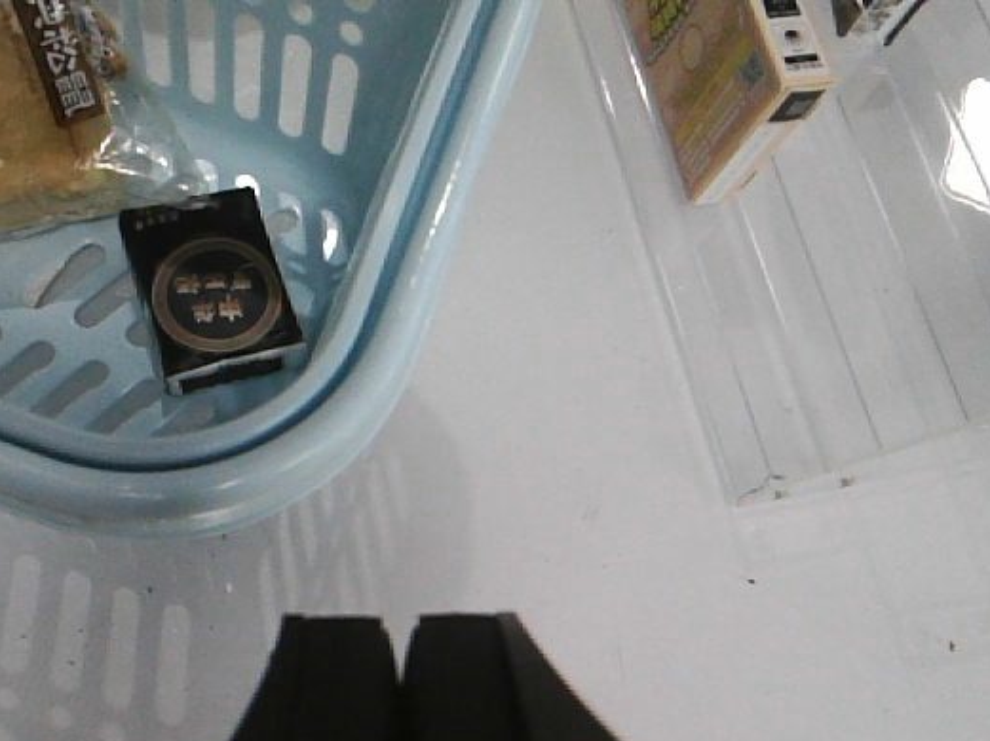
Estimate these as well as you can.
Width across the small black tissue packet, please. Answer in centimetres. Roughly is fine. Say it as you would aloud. five centimetres
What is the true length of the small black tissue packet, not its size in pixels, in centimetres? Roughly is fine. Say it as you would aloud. seven centimetres
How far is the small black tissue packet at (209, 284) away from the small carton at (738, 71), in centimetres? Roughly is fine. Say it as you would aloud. twenty-three centimetres
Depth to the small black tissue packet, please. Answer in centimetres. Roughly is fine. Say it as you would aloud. thirty-six centimetres
